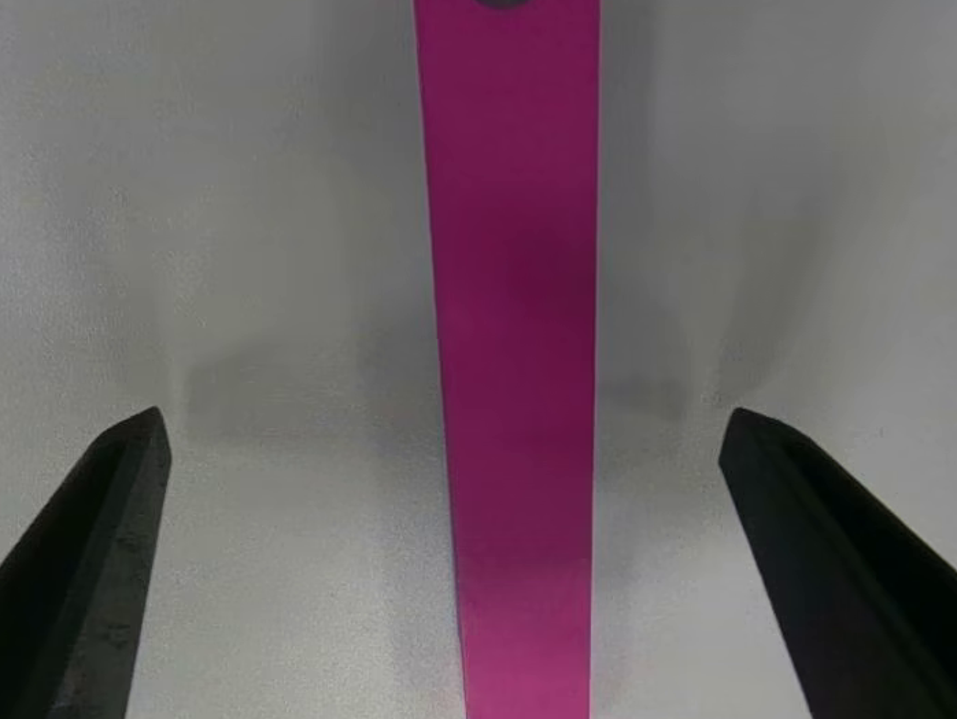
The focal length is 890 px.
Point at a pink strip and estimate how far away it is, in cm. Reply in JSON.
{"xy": [506, 58], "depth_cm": 9.8}
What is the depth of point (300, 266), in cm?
11.9
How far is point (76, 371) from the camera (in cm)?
12.6
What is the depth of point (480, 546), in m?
0.128
